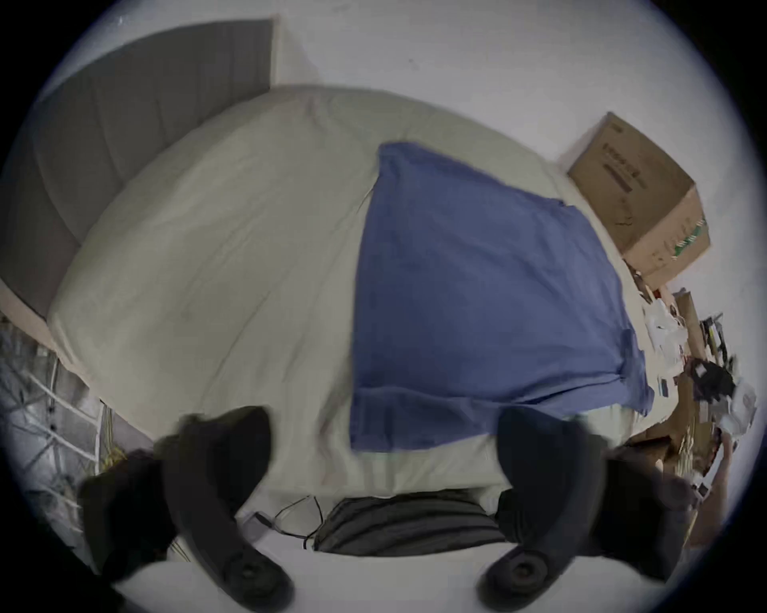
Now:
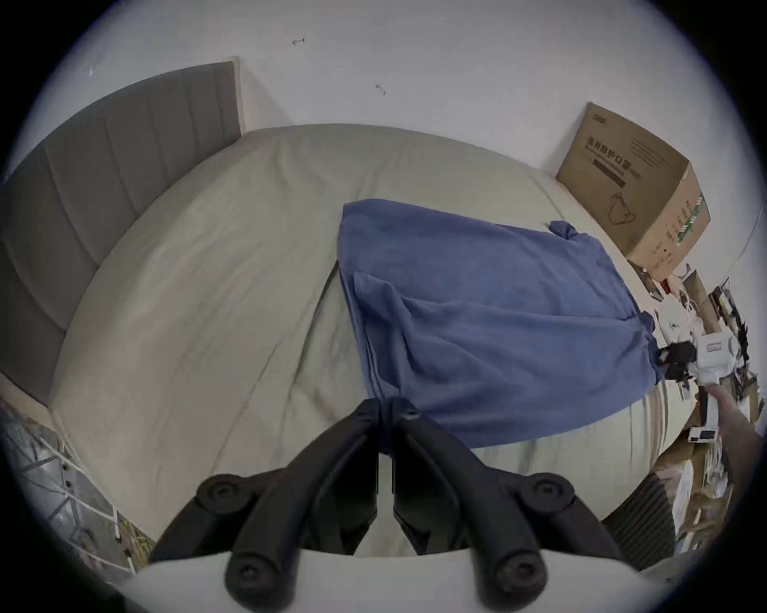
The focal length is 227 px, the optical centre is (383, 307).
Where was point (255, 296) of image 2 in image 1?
[297, 201]
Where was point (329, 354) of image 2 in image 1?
[363, 248]
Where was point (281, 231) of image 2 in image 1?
[321, 160]
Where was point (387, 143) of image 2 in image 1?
[414, 112]
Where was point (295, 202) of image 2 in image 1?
[333, 142]
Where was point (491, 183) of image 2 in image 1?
[504, 161]
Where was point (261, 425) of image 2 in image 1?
[295, 296]
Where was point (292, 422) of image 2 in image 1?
[325, 295]
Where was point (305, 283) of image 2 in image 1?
[344, 198]
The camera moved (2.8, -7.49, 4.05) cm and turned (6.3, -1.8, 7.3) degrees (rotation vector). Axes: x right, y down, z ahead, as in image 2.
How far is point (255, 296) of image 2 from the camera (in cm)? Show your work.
Same point in image 1: (297, 201)
Lens distortion: too large to triangulate
Estimated depth: about 21.9 cm
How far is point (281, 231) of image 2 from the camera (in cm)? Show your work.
Same point in image 1: (321, 160)
Lens distortion: too large to triangulate
Estimated depth: about 28.0 cm
